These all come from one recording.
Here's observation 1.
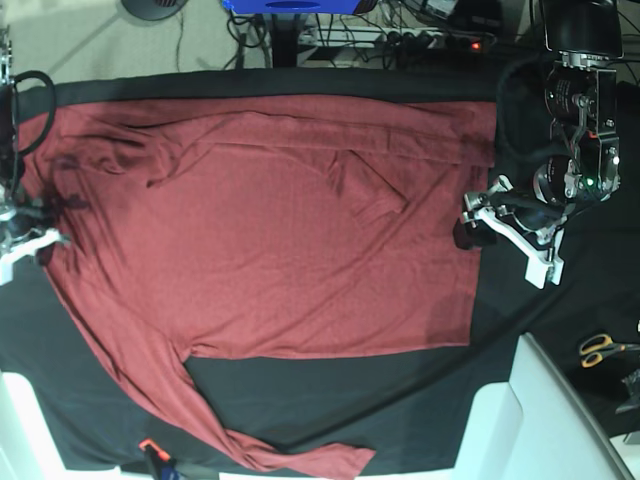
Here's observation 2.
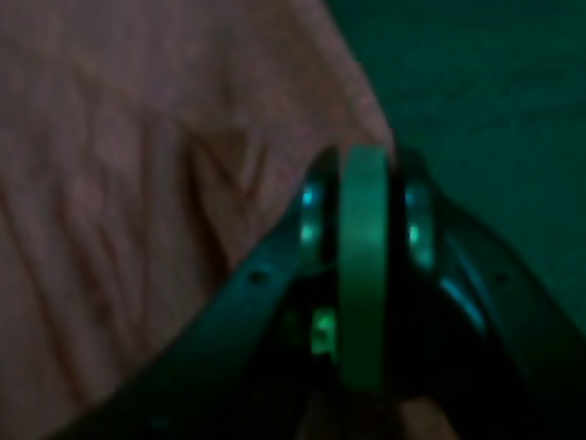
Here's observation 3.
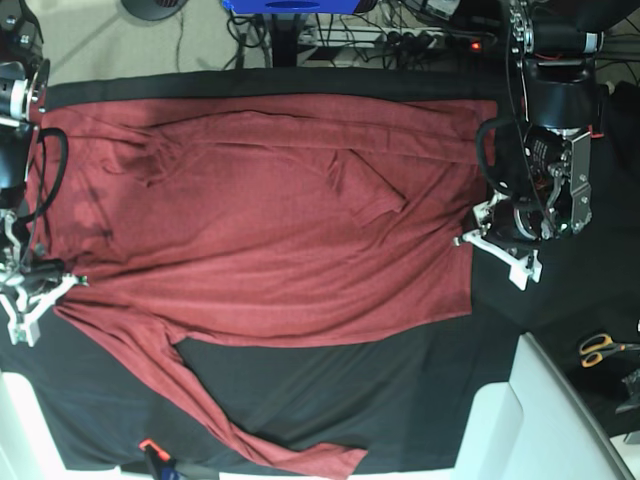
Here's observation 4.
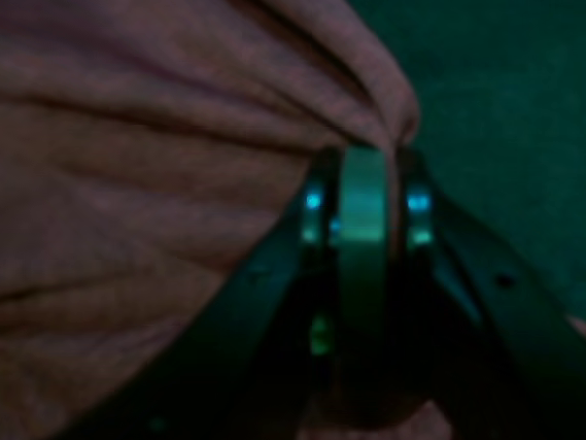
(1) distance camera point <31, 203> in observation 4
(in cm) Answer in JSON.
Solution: {"answer_cm": 14.4}
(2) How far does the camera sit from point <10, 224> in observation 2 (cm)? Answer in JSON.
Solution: {"answer_cm": 17.0}
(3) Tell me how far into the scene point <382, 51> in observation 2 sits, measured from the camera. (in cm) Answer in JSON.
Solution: {"answer_cm": 13.5}
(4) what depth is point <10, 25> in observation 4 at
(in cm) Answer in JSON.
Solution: {"answer_cm": 14.7}
